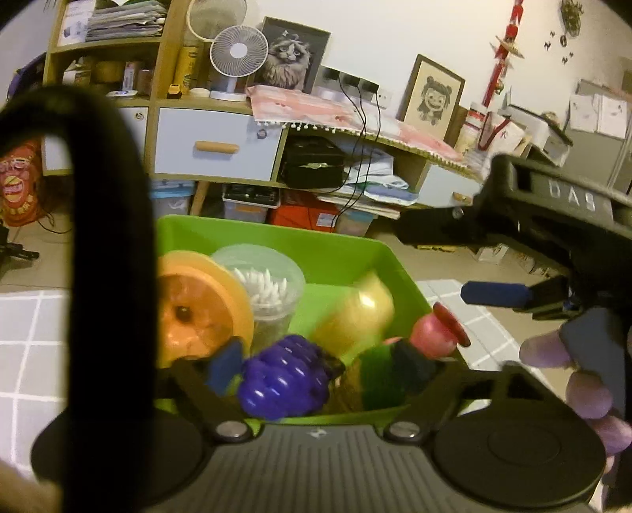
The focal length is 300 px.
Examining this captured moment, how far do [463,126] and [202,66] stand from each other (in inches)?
43.53

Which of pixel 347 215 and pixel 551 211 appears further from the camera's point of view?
pixel 347 215

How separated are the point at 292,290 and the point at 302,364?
0.215 feet

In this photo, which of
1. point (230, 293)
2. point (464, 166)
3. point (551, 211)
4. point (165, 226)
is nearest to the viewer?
point (551, 211)

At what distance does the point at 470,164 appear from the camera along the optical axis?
1.148m

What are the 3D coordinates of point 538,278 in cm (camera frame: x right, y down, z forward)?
(145.4, 2.6, 153.2)

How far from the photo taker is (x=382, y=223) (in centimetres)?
132.1

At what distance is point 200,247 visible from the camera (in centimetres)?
28.1

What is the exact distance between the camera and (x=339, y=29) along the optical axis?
0.804m

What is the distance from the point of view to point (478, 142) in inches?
44.06

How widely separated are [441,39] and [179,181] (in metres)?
1.223

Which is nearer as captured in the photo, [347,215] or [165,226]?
[165,226]

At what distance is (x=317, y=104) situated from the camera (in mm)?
821

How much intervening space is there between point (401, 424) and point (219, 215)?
1.015 meters

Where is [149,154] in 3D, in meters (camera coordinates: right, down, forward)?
(-0.475, -0.343, 0.692)

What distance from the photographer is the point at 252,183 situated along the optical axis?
33.75 inches

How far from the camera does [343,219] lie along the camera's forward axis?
3.487ft

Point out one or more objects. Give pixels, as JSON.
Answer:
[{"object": "blurred yellow fruit", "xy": [356, 312]}, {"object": "green bin", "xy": [277, 241]}]
